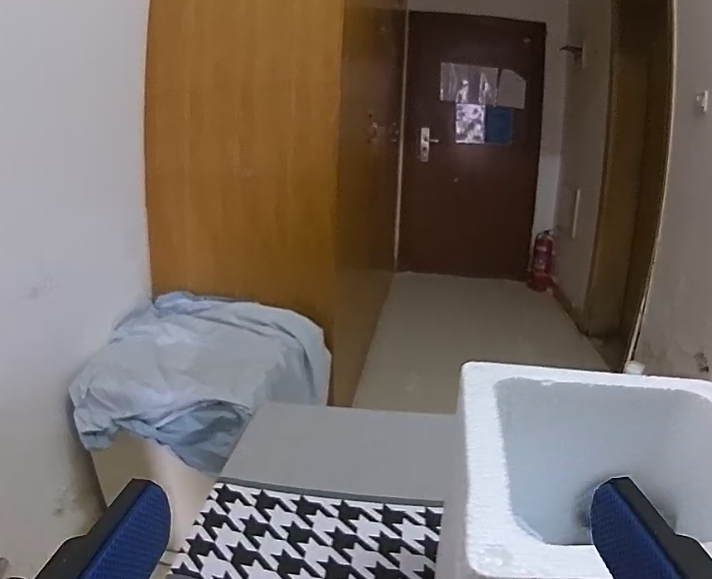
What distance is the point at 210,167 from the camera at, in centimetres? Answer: 139.6 centimetres.
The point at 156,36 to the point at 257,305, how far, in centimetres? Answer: About 87.2 centimetres, straight-line.
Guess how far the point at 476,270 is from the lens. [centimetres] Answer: Looks like 389.4 centimetres.
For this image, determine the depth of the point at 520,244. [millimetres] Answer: Estimated at 3796 millimetres.
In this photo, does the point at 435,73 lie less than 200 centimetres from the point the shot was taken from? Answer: Nope.
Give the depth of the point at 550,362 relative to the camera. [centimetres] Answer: The depth is 244.4 centimetres.
